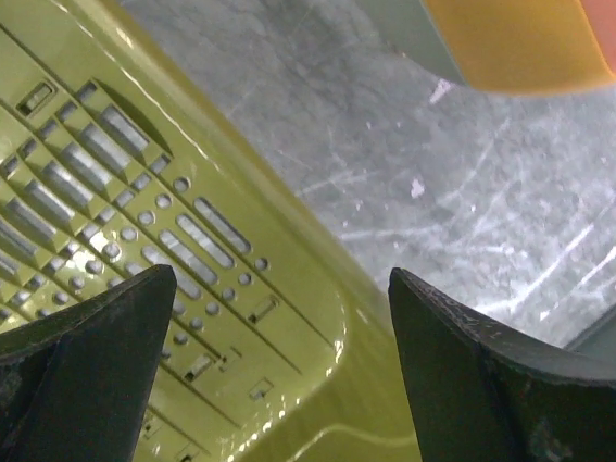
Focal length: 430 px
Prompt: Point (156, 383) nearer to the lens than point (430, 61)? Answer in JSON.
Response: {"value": false}

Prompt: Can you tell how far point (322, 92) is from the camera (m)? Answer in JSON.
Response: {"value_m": 0.295}

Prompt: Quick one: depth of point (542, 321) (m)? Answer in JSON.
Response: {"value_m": 0.391}

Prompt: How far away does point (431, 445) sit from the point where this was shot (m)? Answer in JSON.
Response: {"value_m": 0.107}

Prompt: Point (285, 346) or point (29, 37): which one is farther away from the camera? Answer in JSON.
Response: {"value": "point (285, 346)"}

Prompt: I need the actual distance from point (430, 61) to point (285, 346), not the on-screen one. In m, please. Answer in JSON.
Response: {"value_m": 0.216}

